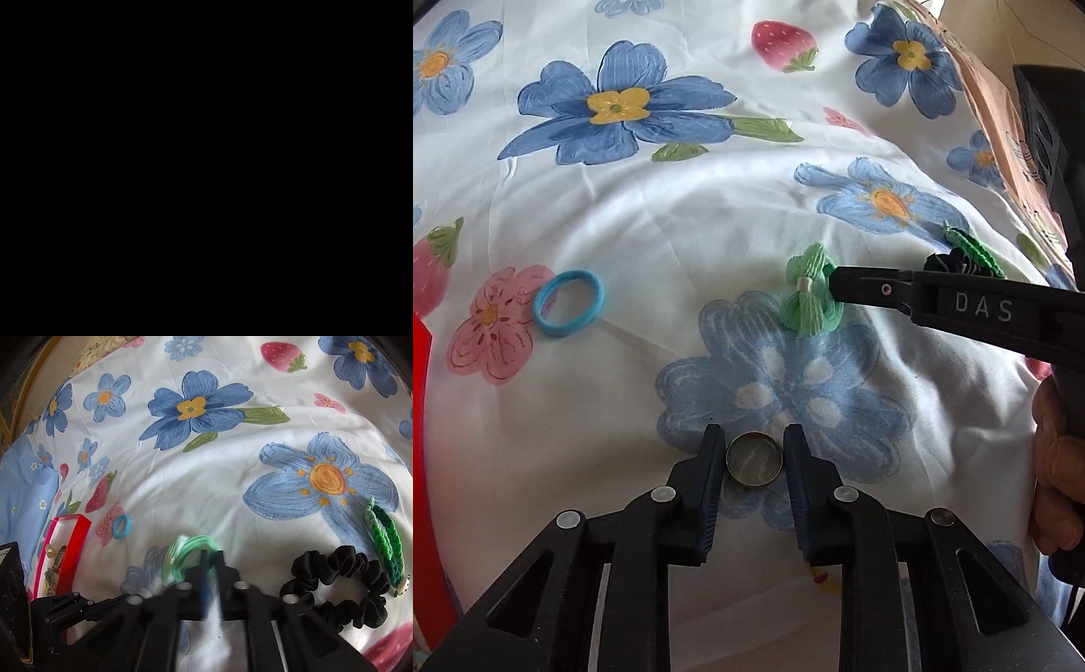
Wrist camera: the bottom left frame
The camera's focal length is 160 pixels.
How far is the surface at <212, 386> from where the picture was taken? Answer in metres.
0.292 metres.

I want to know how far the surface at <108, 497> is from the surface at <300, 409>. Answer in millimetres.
386 millimetres.

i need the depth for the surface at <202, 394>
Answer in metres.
0.298 metres.

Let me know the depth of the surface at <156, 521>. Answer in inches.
6.6 inches.

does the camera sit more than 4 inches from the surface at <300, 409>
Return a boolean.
True

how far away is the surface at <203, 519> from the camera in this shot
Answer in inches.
5.6 inches.

